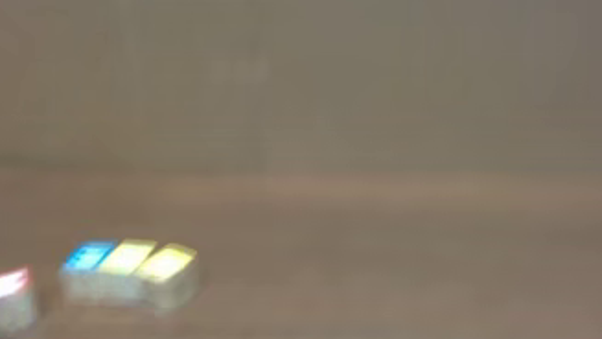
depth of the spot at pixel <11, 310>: 16.4 inches
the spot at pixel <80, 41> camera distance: 25.5 inches
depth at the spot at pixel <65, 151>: 27.8 inches
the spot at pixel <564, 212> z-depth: 21.5 inches
